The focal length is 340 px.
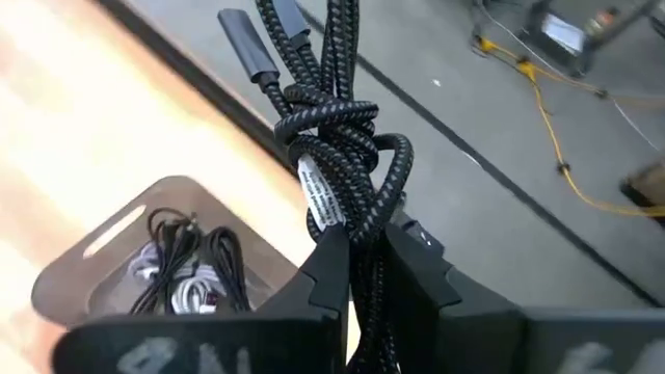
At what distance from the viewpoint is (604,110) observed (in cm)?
240.8

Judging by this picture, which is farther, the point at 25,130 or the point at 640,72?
the point at 640,72

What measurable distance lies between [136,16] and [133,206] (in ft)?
0.831

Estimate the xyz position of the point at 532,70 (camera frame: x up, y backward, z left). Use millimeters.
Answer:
(812, -2311, -1381)

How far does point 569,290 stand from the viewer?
1605mm

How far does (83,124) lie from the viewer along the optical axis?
36.3cm

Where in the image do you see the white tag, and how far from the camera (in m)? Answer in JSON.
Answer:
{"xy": [320, 193], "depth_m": 0.115}

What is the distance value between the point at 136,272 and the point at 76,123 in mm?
180

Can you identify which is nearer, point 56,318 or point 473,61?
point 56,318

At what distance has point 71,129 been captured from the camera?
1.170 ft

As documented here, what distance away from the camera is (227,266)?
0.305m

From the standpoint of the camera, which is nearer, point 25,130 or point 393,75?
point 25,130

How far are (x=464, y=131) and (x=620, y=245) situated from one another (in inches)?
42.77

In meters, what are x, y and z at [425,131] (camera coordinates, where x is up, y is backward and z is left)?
(0.290, -1.738, -0.479)

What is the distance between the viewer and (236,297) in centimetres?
30.2

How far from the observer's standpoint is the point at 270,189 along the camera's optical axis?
40.7 cm

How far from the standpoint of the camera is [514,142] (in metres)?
1.926

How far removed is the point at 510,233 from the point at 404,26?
134.8cm
